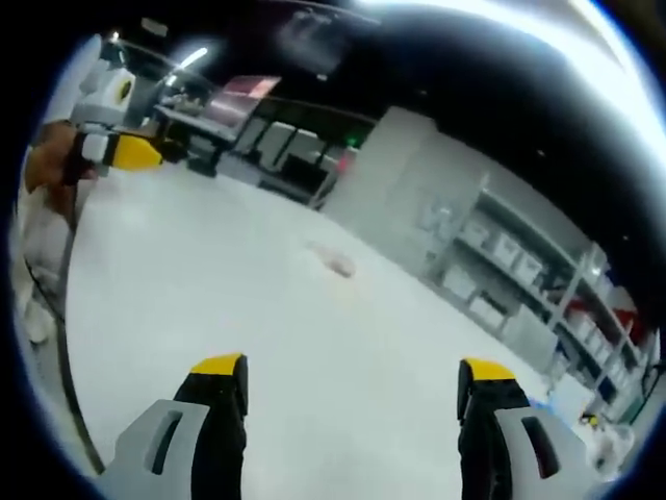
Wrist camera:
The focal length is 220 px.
camera range to pixel (478, 420): 5.3 cm
pixel (334, 243) camera range: 69.3 cm
pixel (265, 157) rearward offset from pixel (363, 348): 360.3 cm
dist pixel (232, 235) to pixel (378, 241): 276.4 cm
pixel (334, 243) to pixel (396, 196) dist: 247.6 cm
depth of pixel (232, 235): 29.5 cm
pixel (265, 157) to pixel (363, 348) dist: 447.7 cm
pixel (396, 196) depth estimate: 291.6 cm
